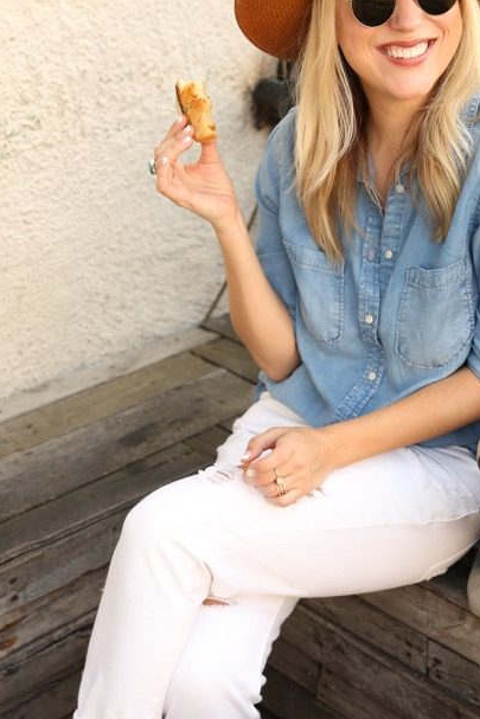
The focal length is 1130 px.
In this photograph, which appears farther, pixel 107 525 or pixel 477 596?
pixel 107 525

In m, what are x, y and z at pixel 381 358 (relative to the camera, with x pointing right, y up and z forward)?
(0.26, 0.00, 2.05)

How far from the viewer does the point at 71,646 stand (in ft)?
7.56

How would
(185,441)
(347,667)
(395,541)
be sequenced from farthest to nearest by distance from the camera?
(185,441), (347,667), (395,541)

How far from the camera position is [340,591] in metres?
1.91

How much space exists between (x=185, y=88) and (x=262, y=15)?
0.19 meters

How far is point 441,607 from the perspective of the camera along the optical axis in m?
1.98

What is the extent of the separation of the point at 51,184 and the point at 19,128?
17 cm

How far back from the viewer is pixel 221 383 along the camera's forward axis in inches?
113

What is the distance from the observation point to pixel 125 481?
242 cm

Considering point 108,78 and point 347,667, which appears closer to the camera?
point 347,667

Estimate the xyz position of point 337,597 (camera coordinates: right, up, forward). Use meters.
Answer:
(0.19, -0.46, 2.17)

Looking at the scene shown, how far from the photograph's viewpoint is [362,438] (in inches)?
75.6

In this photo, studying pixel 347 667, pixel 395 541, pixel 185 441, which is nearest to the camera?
pixel 395 541

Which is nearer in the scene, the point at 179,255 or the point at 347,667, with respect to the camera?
the point at 347,667

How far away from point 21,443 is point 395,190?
1.12 metres

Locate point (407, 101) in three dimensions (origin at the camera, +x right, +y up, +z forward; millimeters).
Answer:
(283, 437, 1924)

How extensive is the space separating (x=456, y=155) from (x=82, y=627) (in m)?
1.20

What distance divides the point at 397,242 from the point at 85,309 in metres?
1.20

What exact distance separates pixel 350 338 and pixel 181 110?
0.50 meters

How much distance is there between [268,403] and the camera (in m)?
2.23

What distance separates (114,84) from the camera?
9.28 feet

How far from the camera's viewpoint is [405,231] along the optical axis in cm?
197
